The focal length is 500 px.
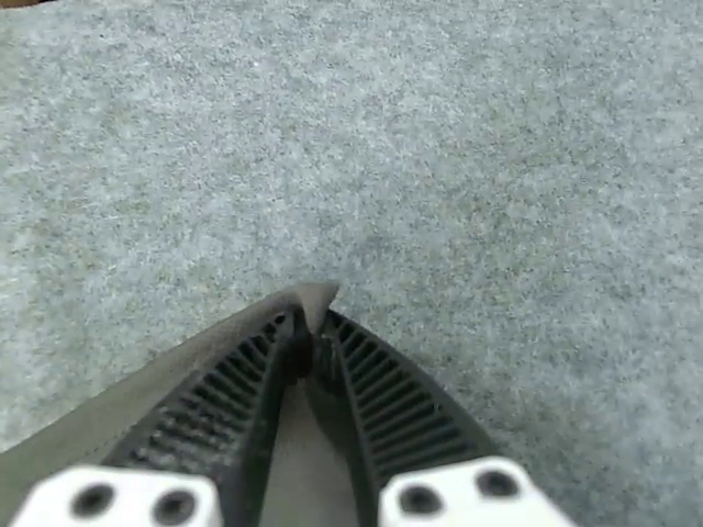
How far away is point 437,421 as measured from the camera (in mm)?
94

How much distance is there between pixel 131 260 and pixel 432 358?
112 millimetres

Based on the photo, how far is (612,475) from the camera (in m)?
0.161

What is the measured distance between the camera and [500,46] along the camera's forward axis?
8.35 inches

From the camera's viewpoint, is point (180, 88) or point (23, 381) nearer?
point (23, 381)

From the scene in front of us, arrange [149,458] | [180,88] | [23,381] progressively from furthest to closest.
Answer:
1. [180,88]
2. [23,381]
3. [149,458]

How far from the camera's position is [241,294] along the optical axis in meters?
0.178

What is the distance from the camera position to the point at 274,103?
0.200m

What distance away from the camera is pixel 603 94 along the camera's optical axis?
20.6cm

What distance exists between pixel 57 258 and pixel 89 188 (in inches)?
1.12

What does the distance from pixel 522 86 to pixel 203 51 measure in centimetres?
13.2

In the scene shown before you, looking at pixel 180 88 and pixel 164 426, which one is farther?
pixel 180 88

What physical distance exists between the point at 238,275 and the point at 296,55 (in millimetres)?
96

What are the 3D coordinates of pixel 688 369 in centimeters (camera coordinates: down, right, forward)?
(3.9, 11.8, 17.2)

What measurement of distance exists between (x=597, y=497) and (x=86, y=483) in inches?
5.96

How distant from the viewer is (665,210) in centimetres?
19.0

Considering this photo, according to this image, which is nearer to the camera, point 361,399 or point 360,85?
point 361,399

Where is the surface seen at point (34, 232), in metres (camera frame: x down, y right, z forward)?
(-0.009, -0.113, 0.183)

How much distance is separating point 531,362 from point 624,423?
0.035 m

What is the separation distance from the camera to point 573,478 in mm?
161

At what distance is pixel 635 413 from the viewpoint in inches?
6.61

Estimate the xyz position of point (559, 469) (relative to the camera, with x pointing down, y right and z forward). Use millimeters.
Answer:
(69, 69, 162)

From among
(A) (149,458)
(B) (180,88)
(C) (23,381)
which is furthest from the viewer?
(B) (180,88)
